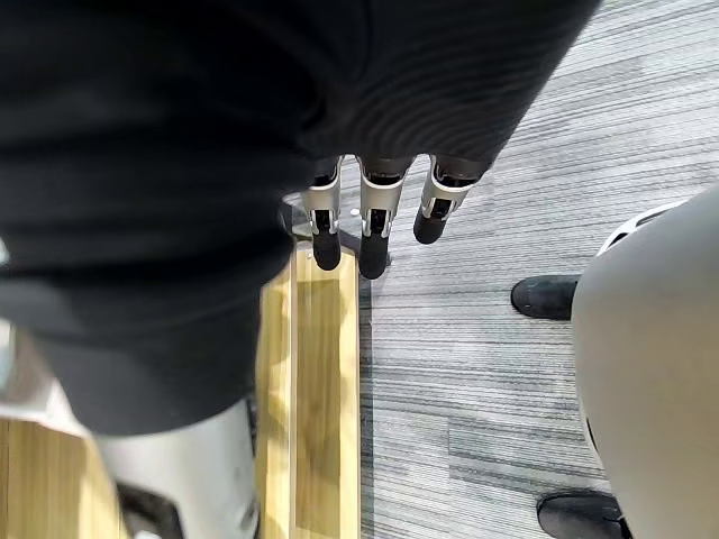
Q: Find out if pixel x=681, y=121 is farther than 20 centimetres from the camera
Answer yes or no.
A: yes
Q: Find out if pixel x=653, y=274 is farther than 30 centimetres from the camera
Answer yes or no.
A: no
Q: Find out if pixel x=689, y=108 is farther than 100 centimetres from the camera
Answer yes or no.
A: no
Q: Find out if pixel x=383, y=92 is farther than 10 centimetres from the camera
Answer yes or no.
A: no
